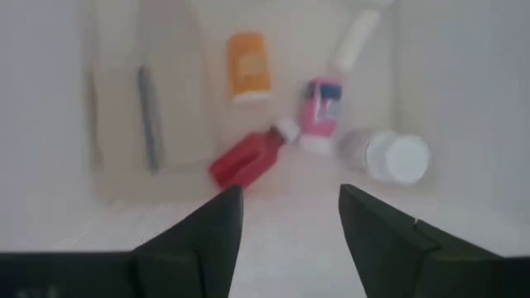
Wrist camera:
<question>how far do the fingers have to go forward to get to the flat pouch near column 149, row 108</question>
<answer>~18.2 cm</answer>
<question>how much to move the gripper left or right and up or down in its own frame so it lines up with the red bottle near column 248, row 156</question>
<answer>left 2.7 cm, down 5.4 cm</answer>
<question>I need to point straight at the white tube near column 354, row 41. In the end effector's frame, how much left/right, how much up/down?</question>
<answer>right 9.4 cm, up 6.3 cm</answer>
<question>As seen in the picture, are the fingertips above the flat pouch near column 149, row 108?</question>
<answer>no</answer>
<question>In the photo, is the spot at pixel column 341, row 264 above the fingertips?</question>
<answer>no</answer>
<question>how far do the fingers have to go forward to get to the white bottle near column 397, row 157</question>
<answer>~13.4 cm</answer>
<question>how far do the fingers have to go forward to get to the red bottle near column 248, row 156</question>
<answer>~17.4 cm</answer>
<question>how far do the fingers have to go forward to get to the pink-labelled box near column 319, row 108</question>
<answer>~19.2 cm</answer>
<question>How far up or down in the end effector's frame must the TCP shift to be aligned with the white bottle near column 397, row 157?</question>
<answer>down 3.9 cm</answer>
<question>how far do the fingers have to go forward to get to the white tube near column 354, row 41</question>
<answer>~23.8 cm</answer>
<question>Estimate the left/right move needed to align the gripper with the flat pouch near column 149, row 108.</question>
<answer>left 13.1 cm</answer>
